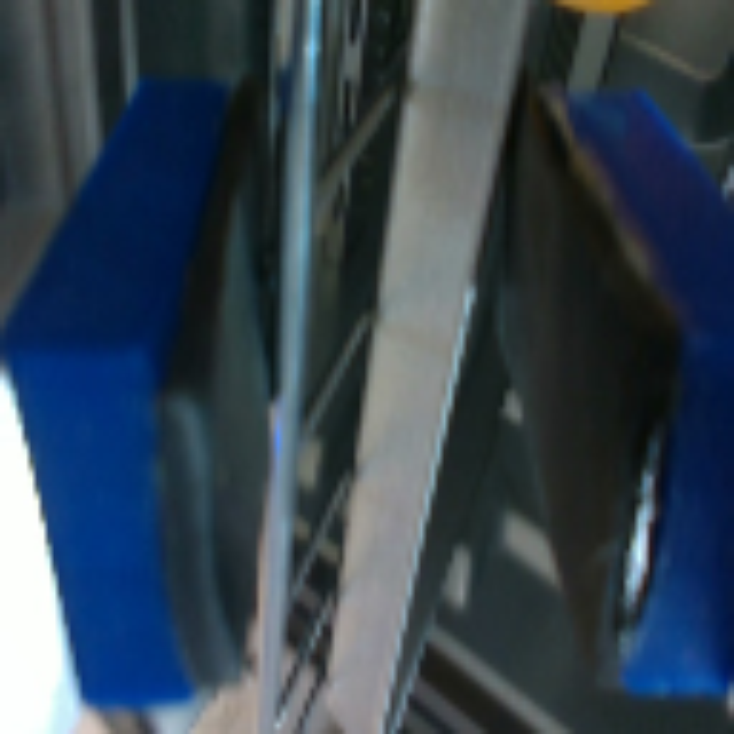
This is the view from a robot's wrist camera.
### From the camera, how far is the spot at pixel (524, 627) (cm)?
That's 20.5 cm.

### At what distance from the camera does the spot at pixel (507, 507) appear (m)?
About 0.218 m from the camera.

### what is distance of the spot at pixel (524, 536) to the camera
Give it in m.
Approximately 0.215 m.

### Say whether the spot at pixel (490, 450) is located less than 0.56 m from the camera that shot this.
Yes

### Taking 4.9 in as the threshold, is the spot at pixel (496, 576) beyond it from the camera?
Yes

